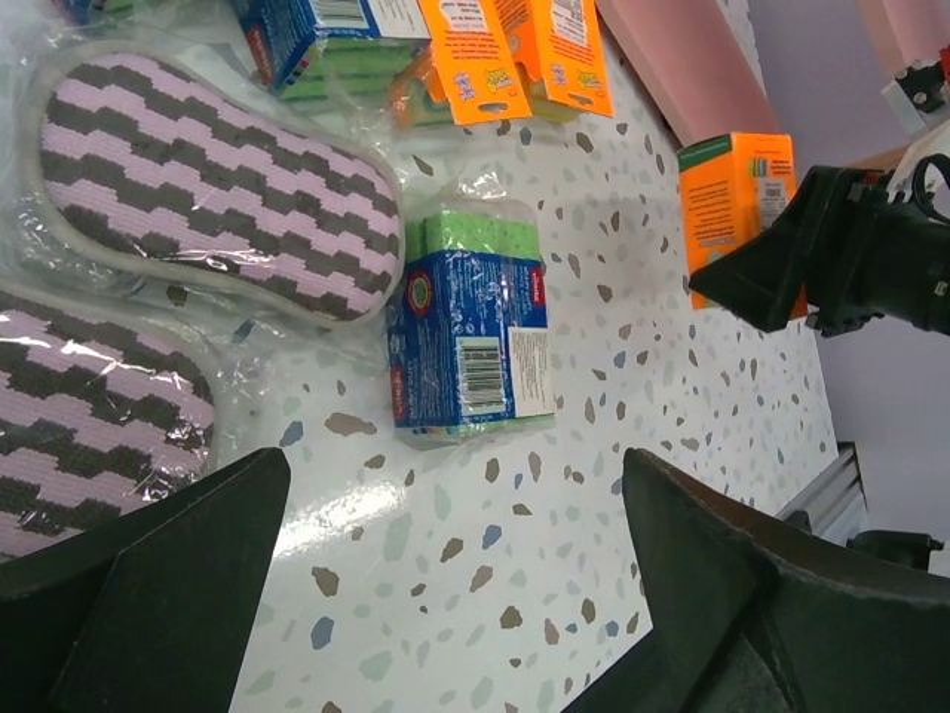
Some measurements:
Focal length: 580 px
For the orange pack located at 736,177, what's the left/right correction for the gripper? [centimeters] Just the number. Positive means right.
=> 17.7
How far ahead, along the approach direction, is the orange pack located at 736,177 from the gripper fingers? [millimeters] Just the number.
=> 263
